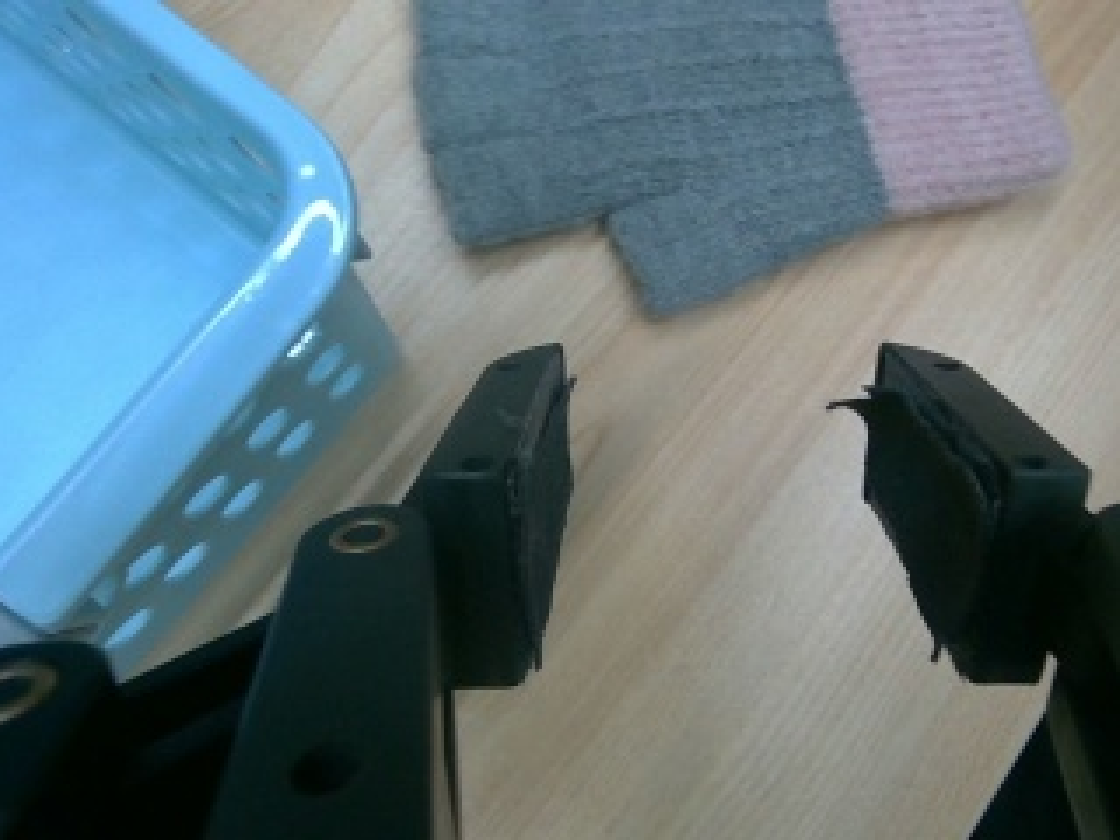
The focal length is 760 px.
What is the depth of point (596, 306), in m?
0.18
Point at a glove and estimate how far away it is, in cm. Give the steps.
Location: (719, 124)
Endpoints: (432, 157), (1065, 157)
Span in pixels = 1065 - 432 = 633 px
Real span ~ 16.6 cm
Depth = focal length * real span / span in pixels = 760 * 16.6 / 633 = 19.9 cm
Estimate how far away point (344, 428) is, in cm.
17.2
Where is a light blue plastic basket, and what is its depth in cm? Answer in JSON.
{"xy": [190, 428], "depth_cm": 9.0}
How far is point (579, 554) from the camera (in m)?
0.17
